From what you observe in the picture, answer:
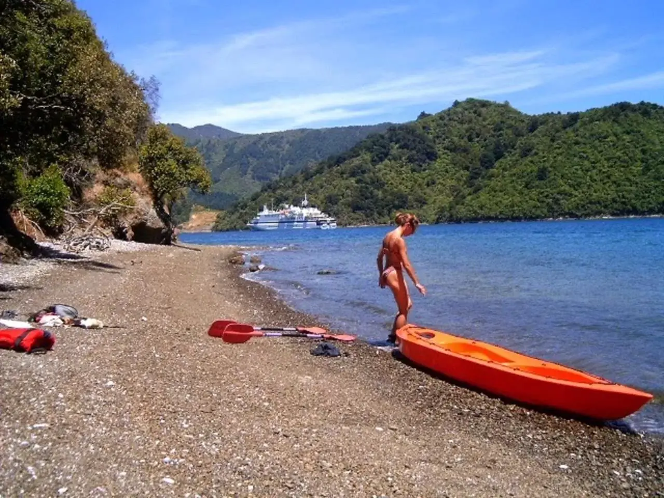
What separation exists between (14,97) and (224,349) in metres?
7.81

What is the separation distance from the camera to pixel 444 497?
454cm

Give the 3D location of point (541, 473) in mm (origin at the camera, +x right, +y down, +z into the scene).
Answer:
(1887, 2023, 5273)

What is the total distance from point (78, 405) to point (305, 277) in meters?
20.2

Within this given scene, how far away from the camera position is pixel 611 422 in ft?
22.1

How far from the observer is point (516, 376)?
727 centimetres

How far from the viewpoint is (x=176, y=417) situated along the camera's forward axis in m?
5.52

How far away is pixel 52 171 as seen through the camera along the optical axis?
21781 millimetres

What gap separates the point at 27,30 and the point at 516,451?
1456cm

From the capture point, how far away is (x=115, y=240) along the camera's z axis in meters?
29.7

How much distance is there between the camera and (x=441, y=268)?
28.2m

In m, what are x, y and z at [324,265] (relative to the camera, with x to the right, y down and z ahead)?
(-0.38, 0.93, 32.22)

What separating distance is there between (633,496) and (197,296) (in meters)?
12.5

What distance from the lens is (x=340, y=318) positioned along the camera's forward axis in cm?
1441

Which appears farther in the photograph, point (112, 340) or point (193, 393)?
point (112, 340)

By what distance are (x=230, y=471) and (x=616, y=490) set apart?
3268mm

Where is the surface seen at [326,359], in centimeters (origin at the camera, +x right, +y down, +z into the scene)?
(-9, 178, 942)

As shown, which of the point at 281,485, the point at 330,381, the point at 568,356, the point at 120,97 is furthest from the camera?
the point at 120,97

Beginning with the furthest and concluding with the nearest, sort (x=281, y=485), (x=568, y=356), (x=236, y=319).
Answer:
(x=236, y=319) > (x=568, y=356) > (x=281, y=485)

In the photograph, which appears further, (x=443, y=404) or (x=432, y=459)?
(x=443, y=404)

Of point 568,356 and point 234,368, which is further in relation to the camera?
point 568,356

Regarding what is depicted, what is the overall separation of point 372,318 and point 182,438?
9.65m

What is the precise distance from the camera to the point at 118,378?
6.49 metres
